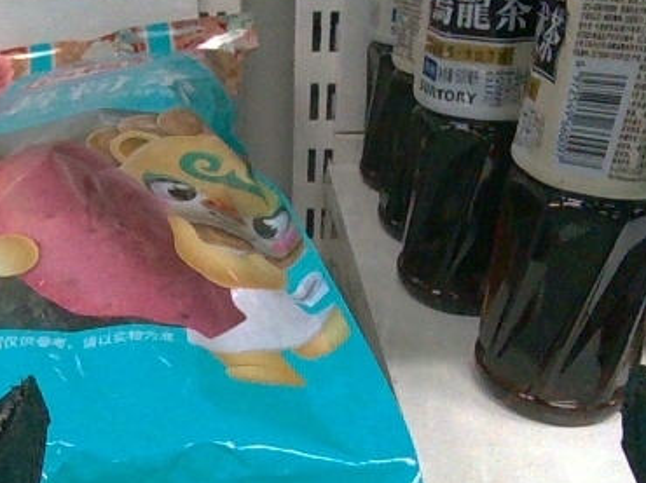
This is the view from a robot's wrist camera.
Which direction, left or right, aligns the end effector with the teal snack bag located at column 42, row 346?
Left
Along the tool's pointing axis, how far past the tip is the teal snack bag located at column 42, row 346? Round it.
0.08 metres
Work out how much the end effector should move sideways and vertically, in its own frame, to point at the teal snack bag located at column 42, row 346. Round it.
Left 0.07 metres and down 0.05 metres
